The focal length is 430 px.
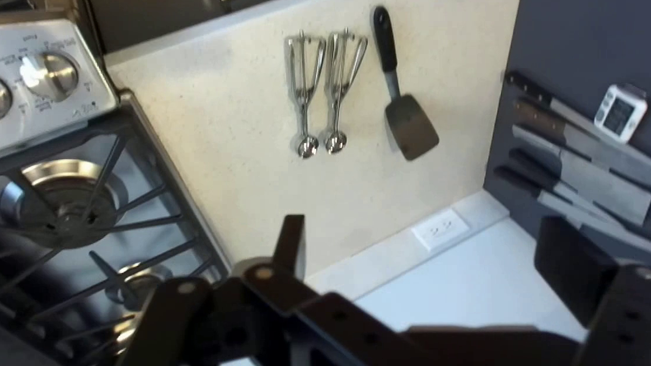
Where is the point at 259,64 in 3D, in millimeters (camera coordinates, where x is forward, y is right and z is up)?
(608, -92, 166)

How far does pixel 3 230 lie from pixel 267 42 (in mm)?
419

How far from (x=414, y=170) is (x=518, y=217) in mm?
356

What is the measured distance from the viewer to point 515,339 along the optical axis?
0.305ft

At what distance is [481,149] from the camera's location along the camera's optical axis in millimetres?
1055

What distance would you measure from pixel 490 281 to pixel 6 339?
93.9 centimetres

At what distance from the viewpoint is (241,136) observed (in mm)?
669

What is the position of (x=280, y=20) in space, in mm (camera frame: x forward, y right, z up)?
(580, -61, 218)

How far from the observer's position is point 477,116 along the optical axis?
0.95 meters

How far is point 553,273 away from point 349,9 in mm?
553

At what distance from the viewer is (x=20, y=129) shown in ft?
1.61

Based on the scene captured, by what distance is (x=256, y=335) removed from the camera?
0.382ft

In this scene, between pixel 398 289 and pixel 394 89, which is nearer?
pixel 394 89

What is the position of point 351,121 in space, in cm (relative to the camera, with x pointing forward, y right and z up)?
(76.5, 4.6, 11.0)

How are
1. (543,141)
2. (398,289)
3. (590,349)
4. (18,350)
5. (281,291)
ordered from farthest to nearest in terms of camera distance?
(398,289) → (543,141) → (18,350) → (281,291) → (590,349)

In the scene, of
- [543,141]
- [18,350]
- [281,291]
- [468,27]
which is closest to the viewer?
[281,291]

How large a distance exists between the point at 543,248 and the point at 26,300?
0.75 meters

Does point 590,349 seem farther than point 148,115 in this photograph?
No

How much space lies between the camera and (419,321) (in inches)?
38.17

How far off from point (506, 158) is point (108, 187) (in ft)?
2.84

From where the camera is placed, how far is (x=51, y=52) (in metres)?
0.48

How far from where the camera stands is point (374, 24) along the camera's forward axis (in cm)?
65.3

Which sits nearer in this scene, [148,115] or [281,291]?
[281,291]
